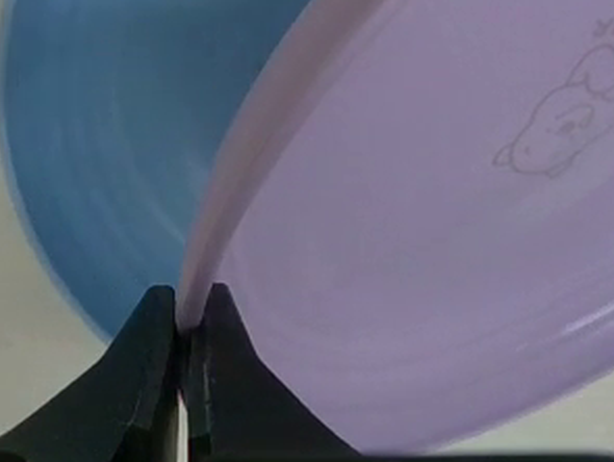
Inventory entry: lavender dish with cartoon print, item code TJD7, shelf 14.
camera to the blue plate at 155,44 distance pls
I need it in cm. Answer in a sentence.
It's roughly 22.2 cm from the lens.

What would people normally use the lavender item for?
Serving or holding food

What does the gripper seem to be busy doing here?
It seems to be holding a lavender plate by its rim above a blue one, perhaps to stack or unstack them.

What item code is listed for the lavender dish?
The lavender dish is listed under item code TJD7.

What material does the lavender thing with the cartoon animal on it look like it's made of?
It looks like it's made of smooth, slightly shiny plastic.

